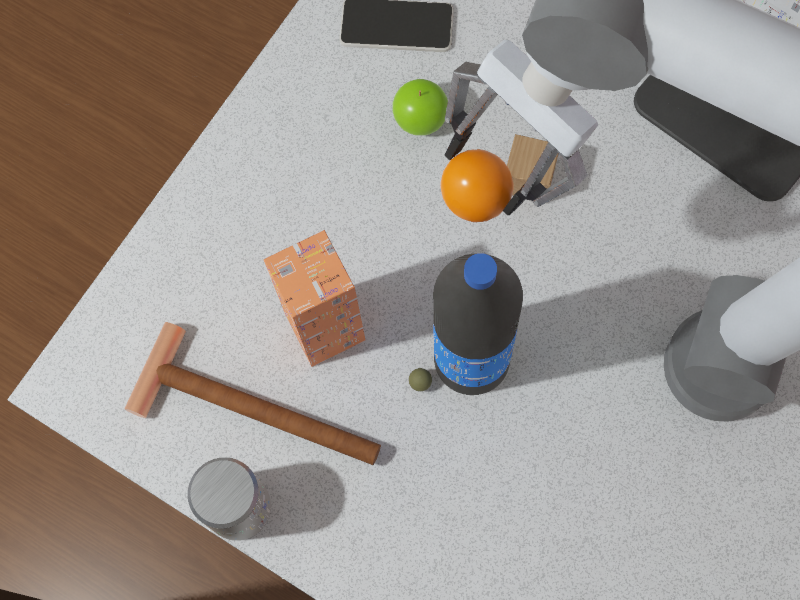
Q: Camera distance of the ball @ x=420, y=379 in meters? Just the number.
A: 1.39
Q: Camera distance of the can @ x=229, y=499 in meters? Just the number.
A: 1.27
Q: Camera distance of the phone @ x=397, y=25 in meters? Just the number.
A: 1.55
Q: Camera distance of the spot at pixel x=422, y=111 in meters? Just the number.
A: 1.46
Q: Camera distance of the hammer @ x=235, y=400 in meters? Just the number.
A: 1.39
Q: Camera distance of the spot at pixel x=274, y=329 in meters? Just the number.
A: 1.44
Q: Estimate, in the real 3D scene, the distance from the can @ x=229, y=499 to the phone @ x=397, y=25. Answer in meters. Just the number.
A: 0.64
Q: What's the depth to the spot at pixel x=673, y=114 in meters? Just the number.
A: 1.50
